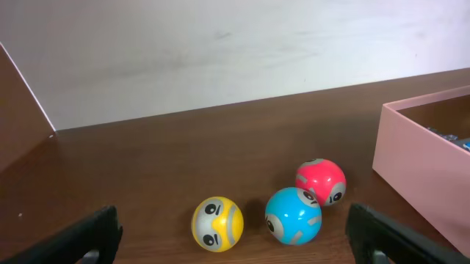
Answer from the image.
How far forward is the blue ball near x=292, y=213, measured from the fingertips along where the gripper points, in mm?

104 mm

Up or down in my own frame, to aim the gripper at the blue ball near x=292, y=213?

down

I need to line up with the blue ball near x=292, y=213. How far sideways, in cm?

right by 5.6 cm

